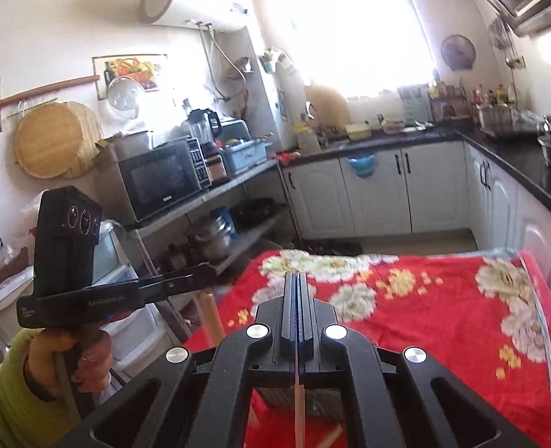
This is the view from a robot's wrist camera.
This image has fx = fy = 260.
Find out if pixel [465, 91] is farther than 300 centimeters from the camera No
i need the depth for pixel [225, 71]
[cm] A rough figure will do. About 178 centimeters
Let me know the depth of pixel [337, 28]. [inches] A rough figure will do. About 67 inches
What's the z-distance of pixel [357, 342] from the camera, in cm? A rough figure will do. About 7 centimeters
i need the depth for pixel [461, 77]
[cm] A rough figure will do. About 130 centimeters
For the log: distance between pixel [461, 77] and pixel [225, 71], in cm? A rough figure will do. About 186 centimeters
